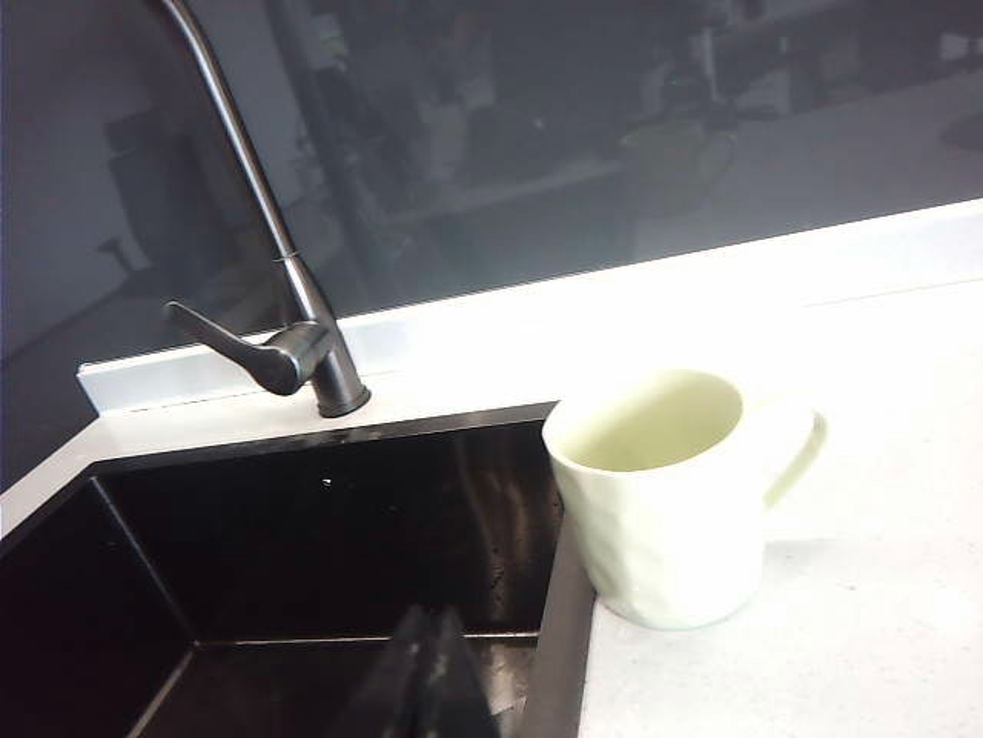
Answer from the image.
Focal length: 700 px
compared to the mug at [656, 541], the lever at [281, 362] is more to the left in this shot.
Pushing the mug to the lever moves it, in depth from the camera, farther
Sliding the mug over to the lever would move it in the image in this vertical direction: up.
